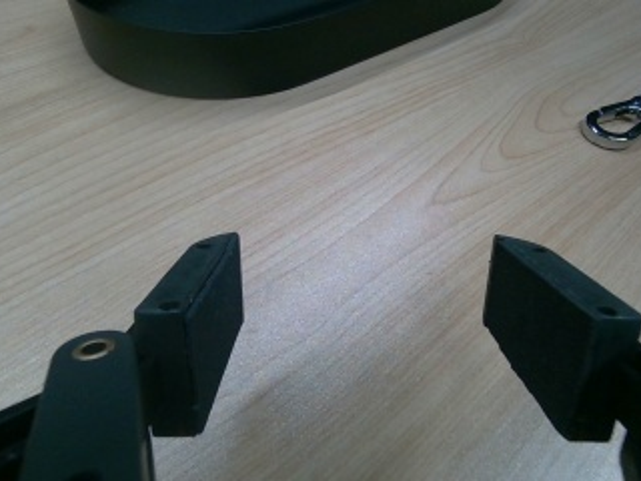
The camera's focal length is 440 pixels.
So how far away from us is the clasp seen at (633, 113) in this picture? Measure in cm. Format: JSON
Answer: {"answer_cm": 20.3}
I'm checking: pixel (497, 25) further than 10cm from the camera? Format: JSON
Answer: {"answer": true}
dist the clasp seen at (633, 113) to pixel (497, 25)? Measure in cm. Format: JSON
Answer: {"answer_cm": 10.3}
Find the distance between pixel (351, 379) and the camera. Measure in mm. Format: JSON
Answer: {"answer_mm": 122}
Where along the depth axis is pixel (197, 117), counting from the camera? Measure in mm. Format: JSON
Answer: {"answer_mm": 193}
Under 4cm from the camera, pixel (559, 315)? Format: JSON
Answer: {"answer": false}
